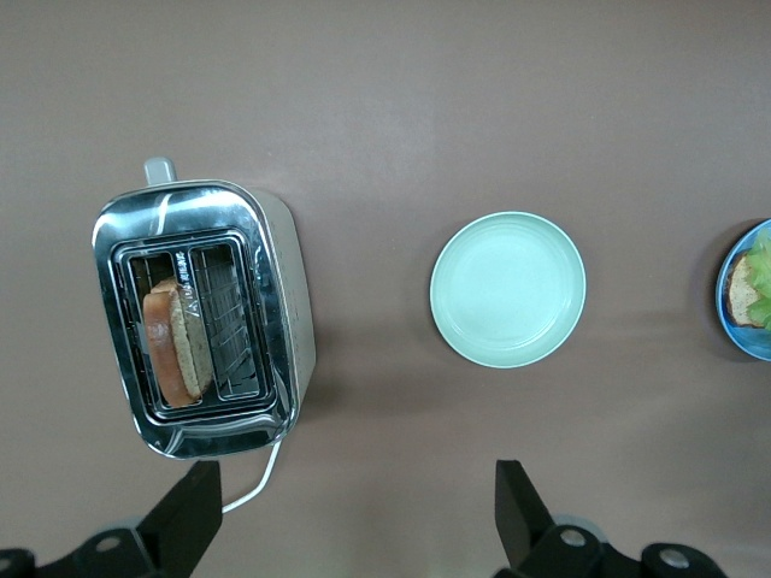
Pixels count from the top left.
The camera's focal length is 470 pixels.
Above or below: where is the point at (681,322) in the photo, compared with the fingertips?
above
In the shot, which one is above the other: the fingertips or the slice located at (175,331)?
the slice located at (175,331)
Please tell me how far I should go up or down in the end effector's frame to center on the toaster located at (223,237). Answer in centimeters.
up 8.9
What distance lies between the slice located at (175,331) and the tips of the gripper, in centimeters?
26.4
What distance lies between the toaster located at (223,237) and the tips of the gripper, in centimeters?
28.7
